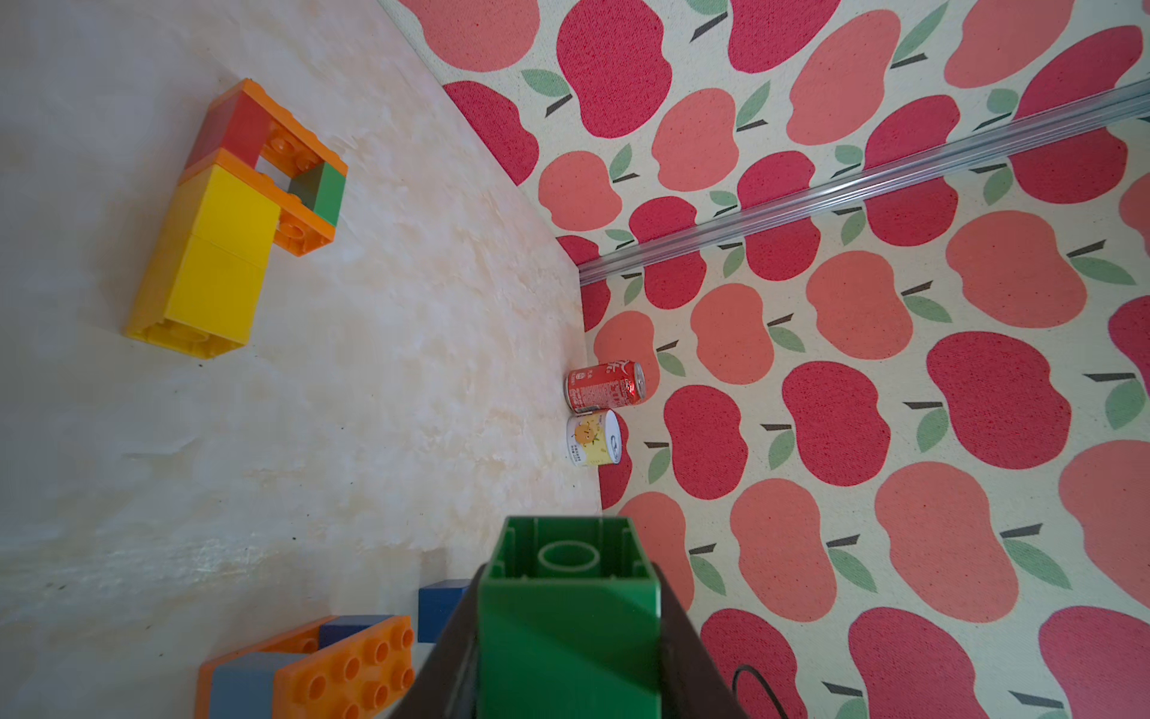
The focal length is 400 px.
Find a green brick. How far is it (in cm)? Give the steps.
Position in the image: (569, 582)
Edges: (478, 617), (659, 617)
Apparent size = 659 - 478 = 181 px
True size ≈ 3.2 cm
Distance from the camera = focal length * true size / apparent size = 400 * 3.2 / 181 = 7.1 cm
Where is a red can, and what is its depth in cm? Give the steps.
Position in the image: (608, 385)
Edges: (565, 392), (644, 379)
Apparent size = sqrt((644 - 565)^2 + (392 - 379)^2) = 80 px
True size ≈ 12.2 cm
Distance from the camera = focal length * true size / apparent size = 400 * 12.2 / 80 = 61.0 cm
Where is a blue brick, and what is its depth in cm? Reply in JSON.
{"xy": [441, 595], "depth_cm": 28.0}
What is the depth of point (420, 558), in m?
0.30
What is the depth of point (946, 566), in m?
0.55
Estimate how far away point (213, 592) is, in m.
0.18
